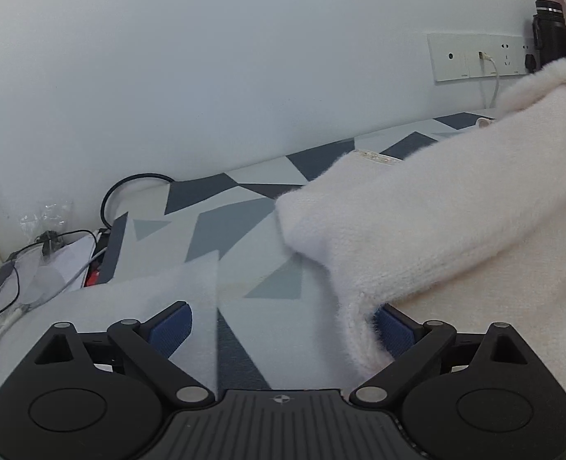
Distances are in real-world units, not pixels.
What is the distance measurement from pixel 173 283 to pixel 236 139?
0.255m

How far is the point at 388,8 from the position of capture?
0.370 meters

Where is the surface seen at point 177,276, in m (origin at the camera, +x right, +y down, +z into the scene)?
(-0.098, 0.043, 0.270)

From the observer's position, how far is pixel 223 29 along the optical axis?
14.00 inches

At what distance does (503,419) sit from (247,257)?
23.7 centimetres

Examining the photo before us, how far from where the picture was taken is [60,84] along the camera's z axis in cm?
33.3

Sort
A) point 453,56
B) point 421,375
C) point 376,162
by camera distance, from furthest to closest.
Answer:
point 453,56 > point 376,162 > point 421,375

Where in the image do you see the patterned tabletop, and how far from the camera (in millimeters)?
[238,223], 319 millimeters

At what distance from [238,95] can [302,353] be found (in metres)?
0.365

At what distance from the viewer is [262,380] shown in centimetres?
16.1

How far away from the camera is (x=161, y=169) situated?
1.434ft

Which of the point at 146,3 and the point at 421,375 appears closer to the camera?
the point at 421,375

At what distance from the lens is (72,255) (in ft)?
1.257

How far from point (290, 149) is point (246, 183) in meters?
0.106

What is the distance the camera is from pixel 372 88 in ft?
1.422

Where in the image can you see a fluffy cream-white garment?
(464, 227)

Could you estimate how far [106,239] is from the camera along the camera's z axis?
39.2 cm

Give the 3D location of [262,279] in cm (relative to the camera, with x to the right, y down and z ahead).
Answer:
(-1.6, 3.9, 23.5)

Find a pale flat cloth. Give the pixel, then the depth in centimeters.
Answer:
[123,301], 25.6 centimeters

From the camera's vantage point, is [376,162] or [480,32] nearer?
[376,162]
